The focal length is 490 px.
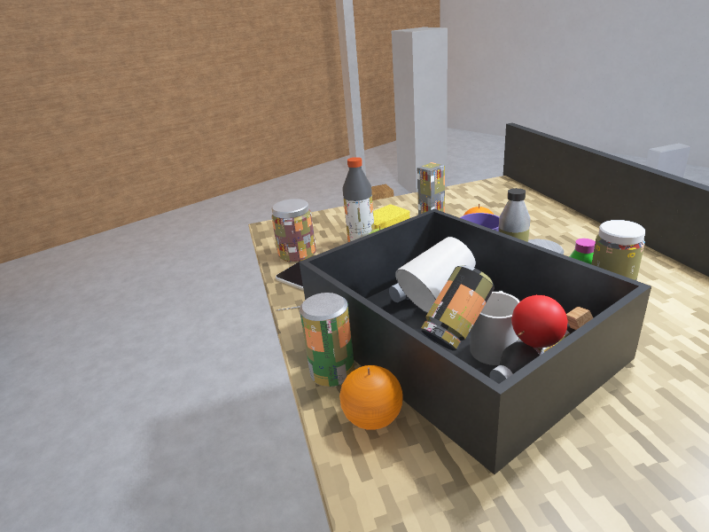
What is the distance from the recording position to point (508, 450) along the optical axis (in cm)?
54.4

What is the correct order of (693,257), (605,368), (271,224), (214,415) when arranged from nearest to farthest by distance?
1. (605,368)
2. (693,257)
3. (271,224)
4. (214,415)

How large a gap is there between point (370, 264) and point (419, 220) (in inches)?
5.09

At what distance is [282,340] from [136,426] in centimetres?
119.8

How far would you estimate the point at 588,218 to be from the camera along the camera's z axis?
1110 mm

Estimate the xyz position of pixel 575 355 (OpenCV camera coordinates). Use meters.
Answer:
(0.257, 0.103, 0.564)

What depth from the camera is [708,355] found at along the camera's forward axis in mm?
682

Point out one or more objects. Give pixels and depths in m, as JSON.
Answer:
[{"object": "jar", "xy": [293, 230], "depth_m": 1.003}, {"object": "mug", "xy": [494, 329], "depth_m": 0.670}, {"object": "cup", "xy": [432, 271], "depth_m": 0.715}, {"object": "block", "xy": [578, 317], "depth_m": 0.645}]

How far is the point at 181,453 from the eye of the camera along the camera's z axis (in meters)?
1.586

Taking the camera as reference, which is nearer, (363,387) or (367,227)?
(363,387)

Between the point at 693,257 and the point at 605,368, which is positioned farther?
the point at 693,257

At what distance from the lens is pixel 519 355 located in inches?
24.87

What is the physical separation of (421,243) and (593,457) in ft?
1.561

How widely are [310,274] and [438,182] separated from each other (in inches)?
14.50

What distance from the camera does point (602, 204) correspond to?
1067 mm

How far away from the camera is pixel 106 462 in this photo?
1580 mm

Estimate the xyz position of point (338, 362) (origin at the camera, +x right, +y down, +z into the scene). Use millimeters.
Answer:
(-21, 133, 670)

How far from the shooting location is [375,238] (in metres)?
0.848
